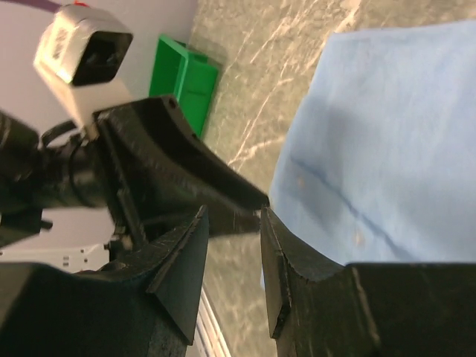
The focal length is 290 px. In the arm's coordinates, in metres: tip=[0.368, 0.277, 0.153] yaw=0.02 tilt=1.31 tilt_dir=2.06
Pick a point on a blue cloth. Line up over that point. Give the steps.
Blue cloth: pixel (374, 185)
Going straight down, the gripper lands at: (379, 217)
Gap right in the image ≈ -0.005 m
Gap up in the image ≈ 0.023 m
Image right, in the arm's axes = (cos(yaw), sin(yaw)) = (cos(0.02), sin(0.02)) = (1.000, 0.020)
Image up, in the arm's axes = (-sin(yaw), cos(yaw)) = (-0.020, 1.000)
Move = gap right × image right + gap up × image up = -0.005 × (1.000, 0.020) + 0.023 × (-0.020, 1.000) = (-0.005, 0.023) m
Target = tip + move = (0.368, 0.277) + (-0.005, 0.023) = (0.363, 0.300) m
Length of the move = √((-0.005)² + 0.023²) = 0.024 m
Lined up before moving (within 0.02 m)? 0.024 ≥ 0.02, so no
